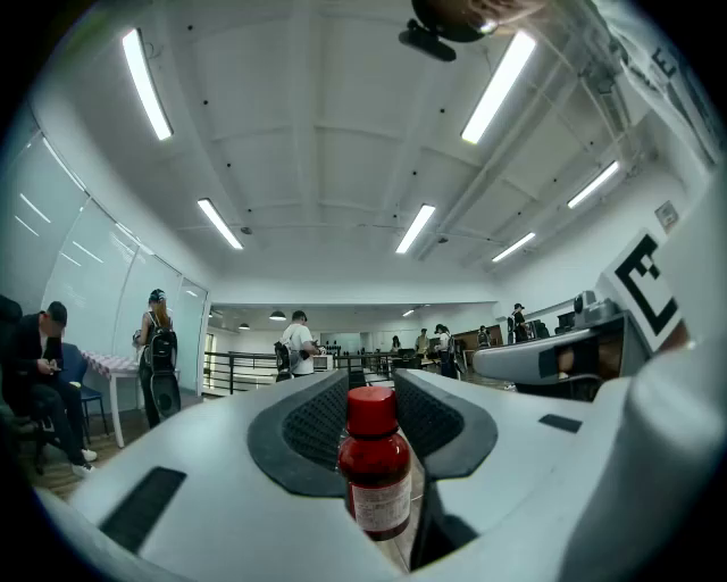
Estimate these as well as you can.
which is deeper point column 249, row 263 or point column 309, row 174
Reply in plain English.
Point column 249, row 263 is further.
Work out how far point column 382, row 250 is from the camera's viewpoint. In meters, please. Roughly is fine. Reply in plain English.
Maybe 4.6 m.
Please report the distance between the lens and point column 350, row 281. In meters, please. Roughly is fine. Reply in plain English.
Roughly 4.1 m from the viewpoint.
Please compute the straight-line distance between point column 382, row 250 and point column 357, row 342. In meters, please. Roughly is fine. Reply in plain English.
It comes to 3.1 m.
how far away is point column 516, row 210 from the camera in this shot
In meters, please. Roughly is fine. Reply in plain English.
About 3.0 m from the camera.
Quick one: point column 357, row 342 or point column 329, row 306, which is farther out from the camera? Reply in plain English.
My answer is point column 357, row 342.
How long would a straight line from point column 249, row 263 to point column 350, row 281 be in meters? Roughly is fine. Reply in plain English.
I'd say 2.6 m.
